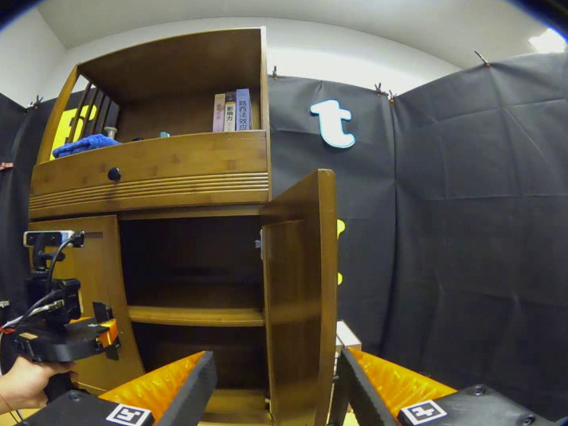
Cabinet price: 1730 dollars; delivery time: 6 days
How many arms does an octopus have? An octopus has eight arms.
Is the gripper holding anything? No, nothing can be seen held between its fingers.
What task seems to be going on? A gripper seems to be being used to open or close the doors of a wooden cabinet.
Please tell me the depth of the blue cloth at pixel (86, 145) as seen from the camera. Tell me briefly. 41 cm or so.
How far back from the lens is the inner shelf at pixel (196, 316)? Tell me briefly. It's roughly 41 cm from the lens.
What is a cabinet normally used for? Storing things
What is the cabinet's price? 1730 dollars
